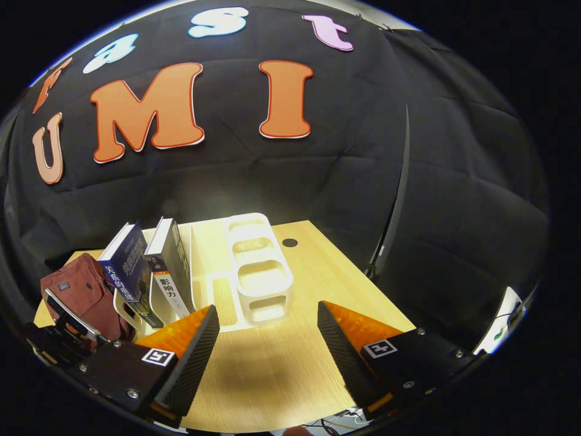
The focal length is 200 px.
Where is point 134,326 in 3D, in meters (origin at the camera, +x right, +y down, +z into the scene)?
(-0.318, 0.266, 0.246)

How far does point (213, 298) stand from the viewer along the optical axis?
422mm

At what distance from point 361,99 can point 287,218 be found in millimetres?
594

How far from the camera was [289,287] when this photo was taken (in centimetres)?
32.5

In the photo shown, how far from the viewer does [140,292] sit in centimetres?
27.1

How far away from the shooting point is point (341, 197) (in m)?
0.76

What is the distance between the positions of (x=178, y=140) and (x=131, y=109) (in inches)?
7.44

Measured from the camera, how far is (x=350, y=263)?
553 millimetres

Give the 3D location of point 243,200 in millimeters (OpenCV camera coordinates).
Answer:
(-152, -65, 620)

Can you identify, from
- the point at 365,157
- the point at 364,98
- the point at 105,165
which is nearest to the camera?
the point at 105,165

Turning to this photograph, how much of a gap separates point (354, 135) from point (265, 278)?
2.015ft

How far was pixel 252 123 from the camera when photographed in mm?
480

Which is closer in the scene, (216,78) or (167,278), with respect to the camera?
(167,278)

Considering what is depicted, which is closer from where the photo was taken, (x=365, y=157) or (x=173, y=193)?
(x=173, y=193)

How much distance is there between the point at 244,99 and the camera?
42.9 centimetres

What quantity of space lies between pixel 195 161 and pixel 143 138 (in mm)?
180

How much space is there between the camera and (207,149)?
47.5 centimetres

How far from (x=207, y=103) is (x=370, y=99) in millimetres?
555

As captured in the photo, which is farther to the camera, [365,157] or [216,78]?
[365,157]

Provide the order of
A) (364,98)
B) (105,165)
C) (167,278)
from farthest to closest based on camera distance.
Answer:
1. (364,98)
2. (105,165)
3. (167,278)

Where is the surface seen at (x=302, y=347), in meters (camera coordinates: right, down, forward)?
(0.038, 0.287, 0.302)

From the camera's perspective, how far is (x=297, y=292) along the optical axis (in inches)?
17.60

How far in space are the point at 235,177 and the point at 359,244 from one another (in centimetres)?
66.3
